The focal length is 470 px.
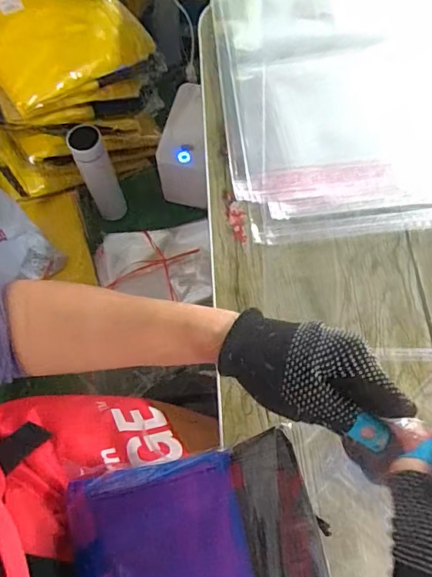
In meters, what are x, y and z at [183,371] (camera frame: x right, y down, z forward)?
(-0.062, 0.161, 0.882)

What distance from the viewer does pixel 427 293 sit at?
493 millimetres

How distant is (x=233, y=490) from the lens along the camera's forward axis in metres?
0.34

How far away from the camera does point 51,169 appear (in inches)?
37.89

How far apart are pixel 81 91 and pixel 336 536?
0.81 meters

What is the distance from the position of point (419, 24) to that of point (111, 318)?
0.57m

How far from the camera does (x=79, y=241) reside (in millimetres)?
1019

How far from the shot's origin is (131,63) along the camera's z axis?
2.813 ft

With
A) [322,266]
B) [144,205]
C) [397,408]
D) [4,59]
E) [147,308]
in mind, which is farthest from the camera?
[144,205]

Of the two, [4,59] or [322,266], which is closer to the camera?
[322,266]

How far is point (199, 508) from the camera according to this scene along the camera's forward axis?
13.57 inches

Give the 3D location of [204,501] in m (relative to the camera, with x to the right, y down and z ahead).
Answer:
(-0.009, 0.163, 0.343)

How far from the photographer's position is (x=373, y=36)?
625 millimetres

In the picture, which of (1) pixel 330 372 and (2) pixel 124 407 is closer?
(1) pixel 330 372

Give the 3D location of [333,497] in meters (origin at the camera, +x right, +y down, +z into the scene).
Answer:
(0.107, 0.190, 0.411)

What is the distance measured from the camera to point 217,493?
13.36 inches

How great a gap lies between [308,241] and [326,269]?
0.135 feet

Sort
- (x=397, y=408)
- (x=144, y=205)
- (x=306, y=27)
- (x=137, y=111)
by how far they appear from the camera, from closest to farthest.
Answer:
(x=397, y=408) → (x=306, y=27) → (x=137, y=111) → (x=144, y=205)

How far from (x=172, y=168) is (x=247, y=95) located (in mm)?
383

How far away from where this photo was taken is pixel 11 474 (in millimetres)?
411

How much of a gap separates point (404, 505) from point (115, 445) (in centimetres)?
32.1

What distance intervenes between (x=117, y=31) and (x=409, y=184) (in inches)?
22.40
